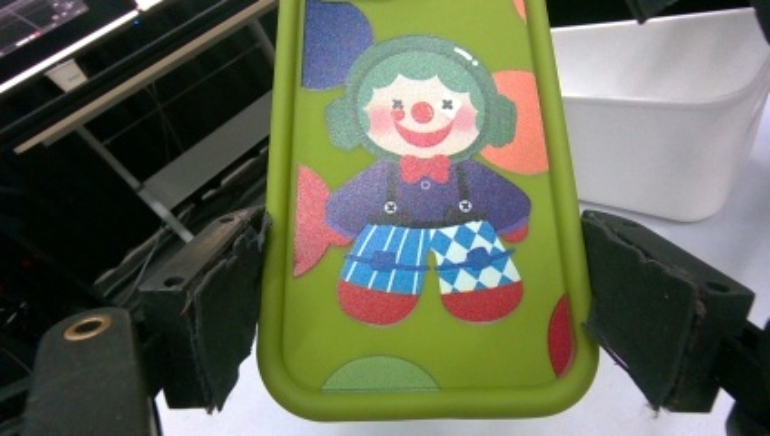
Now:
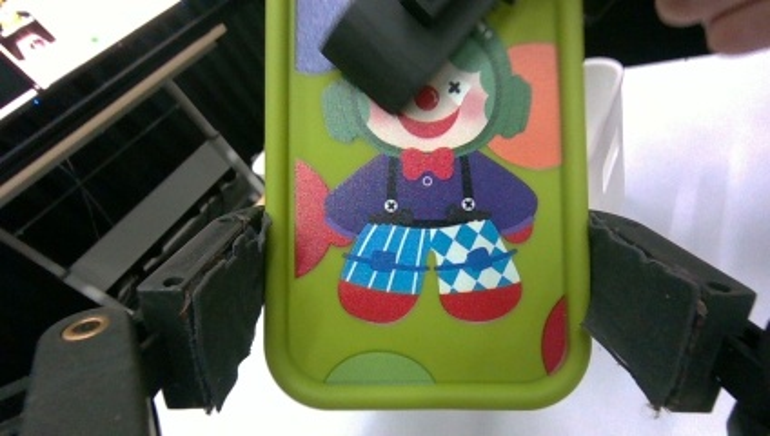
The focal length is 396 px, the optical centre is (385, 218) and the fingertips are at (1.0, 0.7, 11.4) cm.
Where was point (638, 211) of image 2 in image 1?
[762, 172]
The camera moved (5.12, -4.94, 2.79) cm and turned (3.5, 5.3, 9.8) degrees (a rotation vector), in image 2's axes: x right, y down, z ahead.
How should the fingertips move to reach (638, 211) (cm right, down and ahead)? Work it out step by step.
In image 1: (762, 172)
Lens distortion: small
Without the rotation = (762, 172) rotated by (-3.5, -5.3, -9.8) degrees = (685, 144)
Parallax in y = 144 − 211 = -67 px
Pixels from centre = 144 − 218 = -74 px
Depth = (focal length × move down − pixels from centre × move ahead) ÷ parallax = (396 × (-4.94) − (-74) × 2.79) ÷ (-67) = (-1956.24 − (-206.46)) ÷ (-67) = -1749.78 ÷ (-67) = 26.1 cm
Right of the camera ≈ 16.9 cm
Down from the camera ≈ -0.5 cm
From the fingertips = (right, down, depth) − fingertips = (16.9, -0.5, 26.1) − (1.0, 0.7, 11.4) = (15.9, -1.2, 14.7) cm
Is that point where the fingertips would close? no
